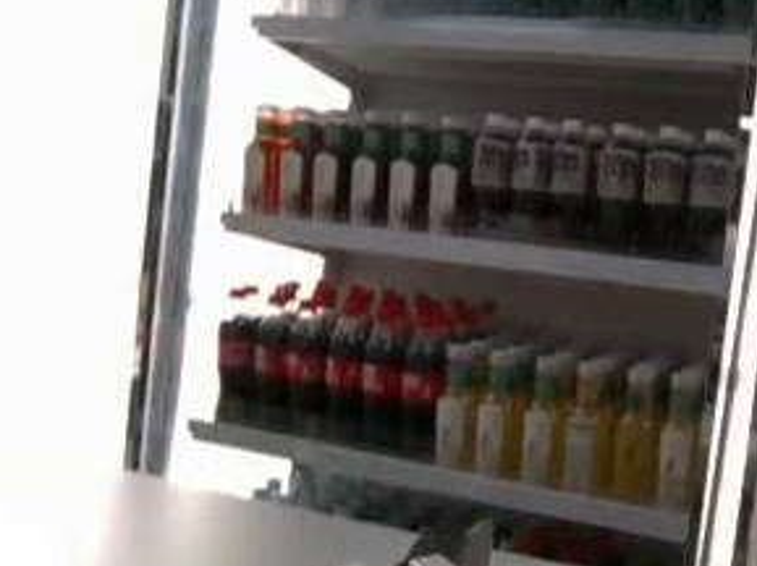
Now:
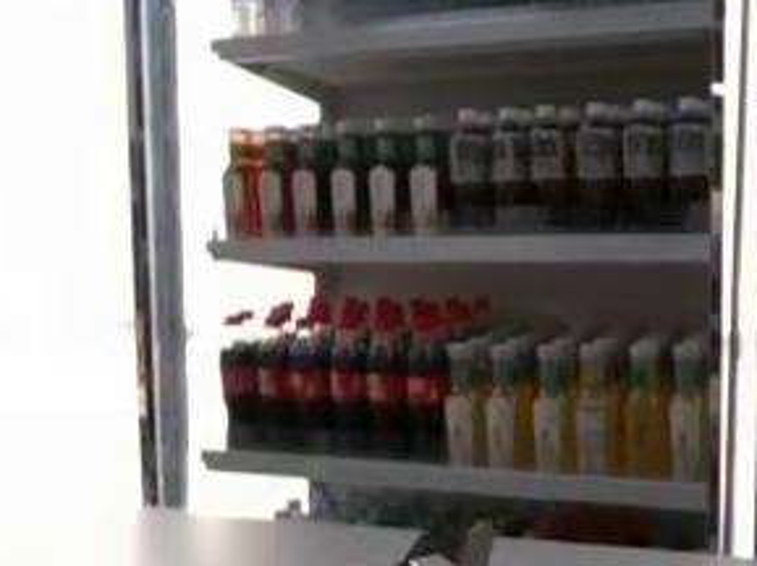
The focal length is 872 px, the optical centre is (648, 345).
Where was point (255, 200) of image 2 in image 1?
[275, 177]
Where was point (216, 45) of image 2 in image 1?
[256, 21]
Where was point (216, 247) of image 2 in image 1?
[230, 219]
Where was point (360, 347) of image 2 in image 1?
[360, 336]
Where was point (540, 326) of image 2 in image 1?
[543, 337]
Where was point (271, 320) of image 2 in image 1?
[274, 298]
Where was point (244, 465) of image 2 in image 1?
[230, 439]
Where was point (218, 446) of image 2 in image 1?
[206, 417]
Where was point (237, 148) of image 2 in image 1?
[263, 124]
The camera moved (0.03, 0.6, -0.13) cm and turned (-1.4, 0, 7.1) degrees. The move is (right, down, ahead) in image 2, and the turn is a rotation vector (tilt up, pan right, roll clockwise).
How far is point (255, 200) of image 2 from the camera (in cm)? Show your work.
Match in image 1: (275, 177)
Lens distortion: small
Corrected for the turn = (275, 177) rotated by (1.4, 0, -7.1) degrees = (254, 203)
Parallax in y = 203 − 200 = 3 px, too small to triangulate
Depth by eye ≈ 147.2 cm
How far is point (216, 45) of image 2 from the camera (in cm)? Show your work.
Match in image 1: (256, 21)
Lens distortion: small
Corrected for the turn = (256, 21) rotated by (1.4, 0, -7.1) degrees = (214, 48)
Parallax in y = 48 − 45 = 3 px, too small to triangulate
Depth by eye ≈ 147.8 cm
